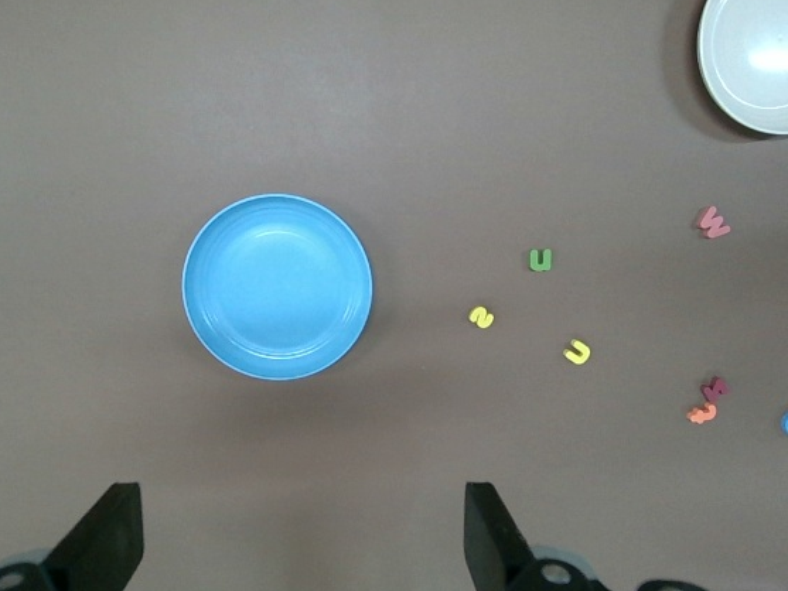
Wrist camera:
I'm the arm. In my wrist camera, how far is the blue plate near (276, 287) above or below where I'm pointing?
A) up 2.4 cm
B) down 2.4 cm
-> A)
Give the lateral move that would center the gripper on the blue plate.
A) right 5.8 cm
B) left 5.8 cm
-> B)
Does the TCP fall short of the blue plate after 61 cm along its heading?
A) Yes
B) No
-> B)
